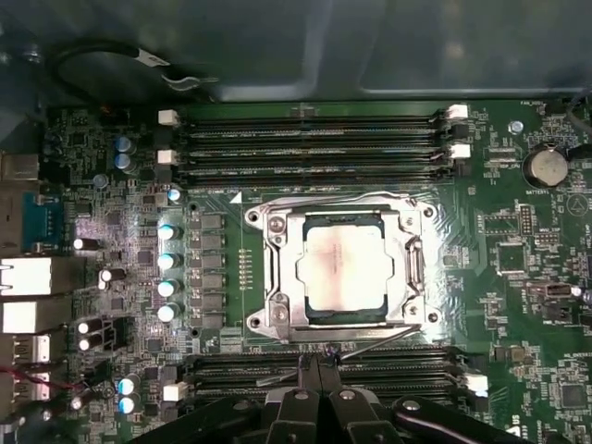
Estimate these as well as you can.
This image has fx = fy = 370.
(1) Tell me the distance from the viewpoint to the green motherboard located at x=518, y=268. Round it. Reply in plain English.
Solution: I'd estimate 20 centimeters.
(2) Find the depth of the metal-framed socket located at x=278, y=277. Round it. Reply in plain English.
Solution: Approximately 19 centimeters.
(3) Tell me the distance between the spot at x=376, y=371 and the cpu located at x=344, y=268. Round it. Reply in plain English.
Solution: approx 6 centimeters
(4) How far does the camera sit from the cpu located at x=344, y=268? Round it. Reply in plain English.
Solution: 19 centimeters or so.
